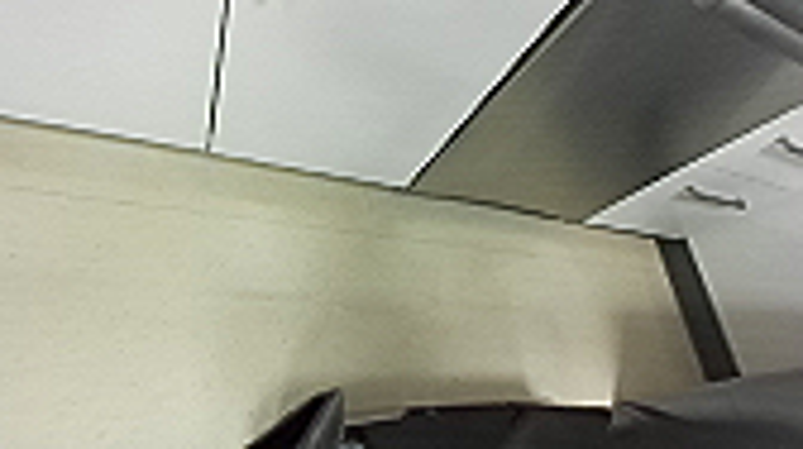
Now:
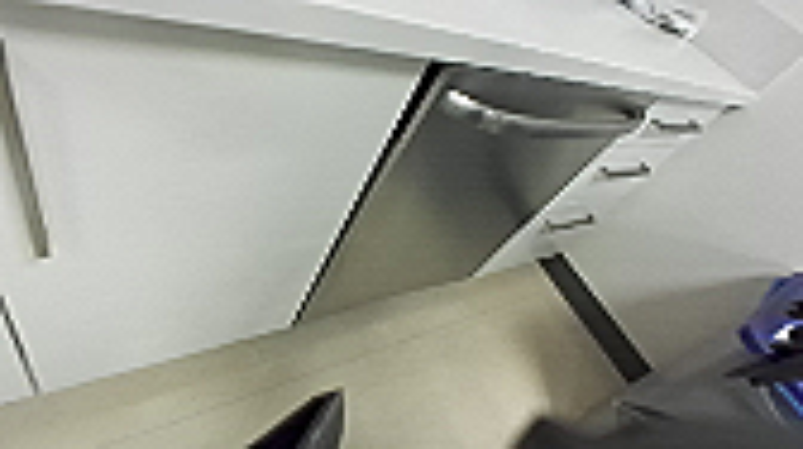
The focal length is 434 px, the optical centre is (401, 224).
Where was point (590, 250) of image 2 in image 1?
[724, 244]
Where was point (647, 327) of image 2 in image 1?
[760, 341]
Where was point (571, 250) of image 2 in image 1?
[698, 237]
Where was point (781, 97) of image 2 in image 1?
out of view
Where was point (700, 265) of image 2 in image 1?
out of view
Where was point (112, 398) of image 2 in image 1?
[253, 186]
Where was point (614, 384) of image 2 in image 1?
[694, 384]
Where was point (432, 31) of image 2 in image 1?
out of view
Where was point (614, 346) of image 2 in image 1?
[710, 349]
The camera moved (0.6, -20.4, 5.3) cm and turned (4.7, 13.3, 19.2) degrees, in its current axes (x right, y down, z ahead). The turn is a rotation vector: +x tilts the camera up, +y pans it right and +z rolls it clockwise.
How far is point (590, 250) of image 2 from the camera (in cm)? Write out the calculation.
In image 1: (724, 244)
Lens distortion: small
With the camera's turn undone = (724, 244) rotated by (-4.7, -13.3, -19.2) degrees = (585, 196)
Disparity in y = 196 − 250 = -54 px
Pixels from centre = 196 − 224 = -28 px
Depth = (focal length × move down − pixels from centre × move ahead) / disparity = (434 × (-20.4) − (-28) × 5.3) / (-54) = (-8853.6 − (-148.4)) / (-54) = -8705.2 / (-54) = 161.2 cm
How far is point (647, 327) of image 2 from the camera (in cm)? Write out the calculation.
In image 1: (760, 341)
Lens distortion: small
With the camera's turn undone = (760, 341) rotated by (-4.7, -13.3, -19.2) degrees = (640, 265)
Disparity in y = 265 − 327 = -62 px
Pixels from centre = 265 − 224 = 41 px
Depth = (focal length × move down − pixels from centre × move ahead) / disparity = (434 × (-20.4) − 41 × 5.3) / (-62) = (-8853.6 − 217.3) / (-62) = -9070.9 / (-62) = 146.3 cm
